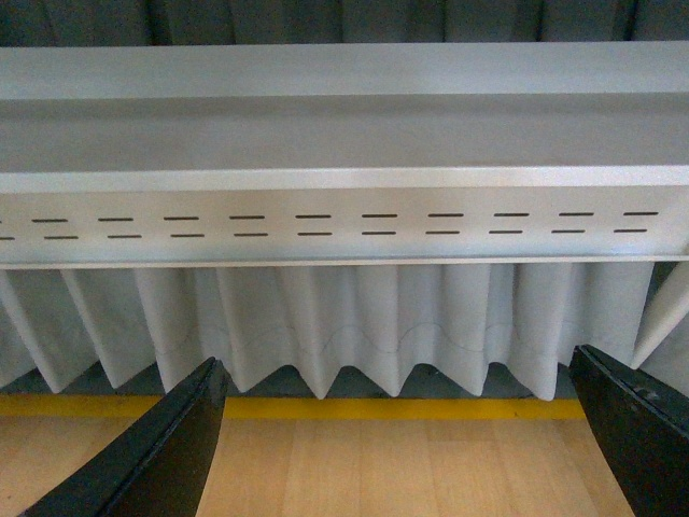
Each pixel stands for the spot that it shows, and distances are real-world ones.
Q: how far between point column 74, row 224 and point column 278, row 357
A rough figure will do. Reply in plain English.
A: Straight-line distance, point column 74, row 224 to point column 278, row 357: 16 in.
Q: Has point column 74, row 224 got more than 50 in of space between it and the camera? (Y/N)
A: N
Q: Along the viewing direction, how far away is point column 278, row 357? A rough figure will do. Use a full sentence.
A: Along the camera's viewing axis, point column 278, row 357 is 31 in out.
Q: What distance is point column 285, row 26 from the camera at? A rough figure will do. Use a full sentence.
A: The picture puts point column 285, row 26 at a depth of 22 in.
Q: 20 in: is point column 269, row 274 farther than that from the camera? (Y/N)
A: Y
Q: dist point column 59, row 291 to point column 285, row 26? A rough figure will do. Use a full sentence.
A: Point column 59, row 291 and point column 285, row 26 are 23 in apart.
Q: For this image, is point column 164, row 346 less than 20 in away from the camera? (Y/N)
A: N
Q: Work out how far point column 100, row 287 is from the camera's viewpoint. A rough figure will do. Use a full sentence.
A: Along the camera's viewing axis, point column 100, row 287 is 29 in out.
